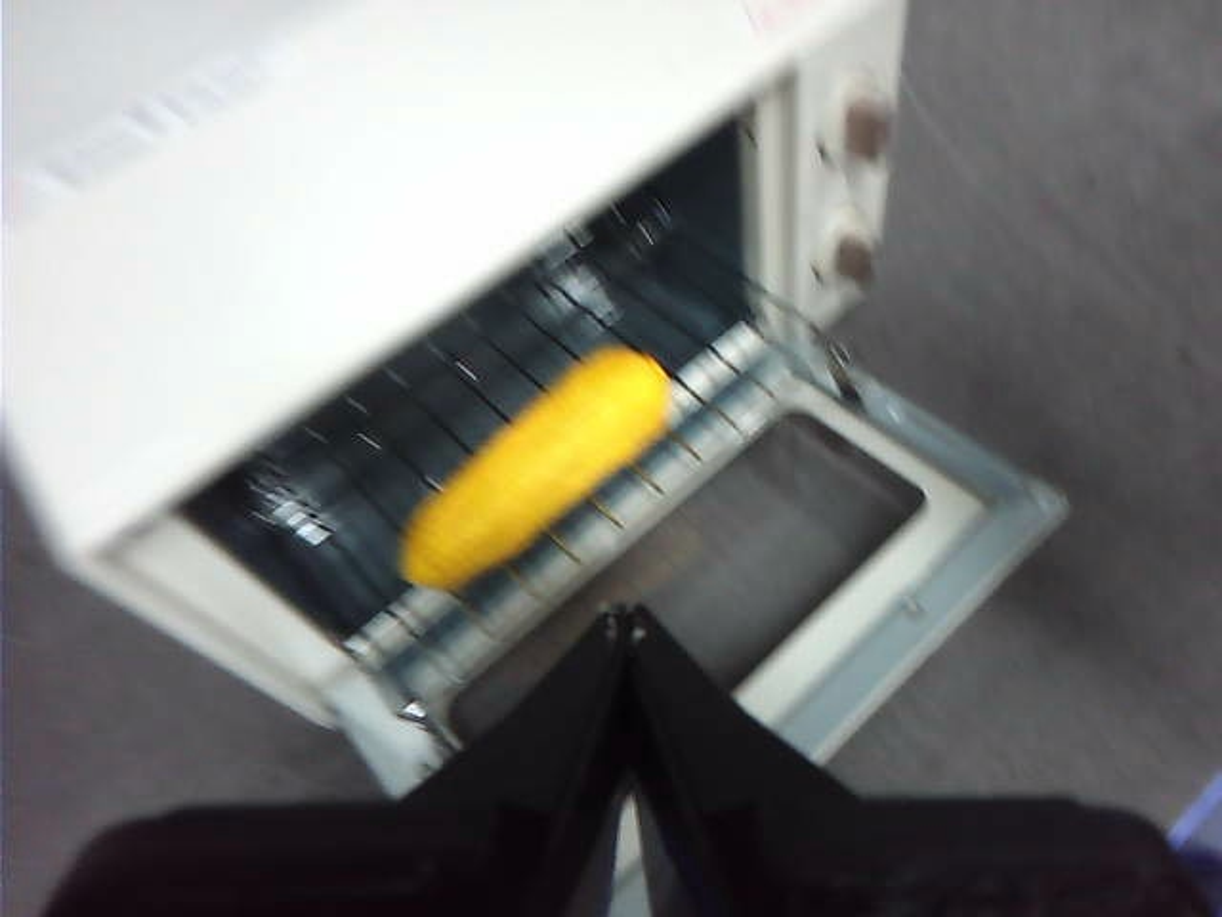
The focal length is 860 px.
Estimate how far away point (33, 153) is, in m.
0.367
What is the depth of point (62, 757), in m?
0.438
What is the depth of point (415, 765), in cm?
36.2
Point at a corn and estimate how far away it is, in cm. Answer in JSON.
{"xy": [600, 415], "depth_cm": 36.3}
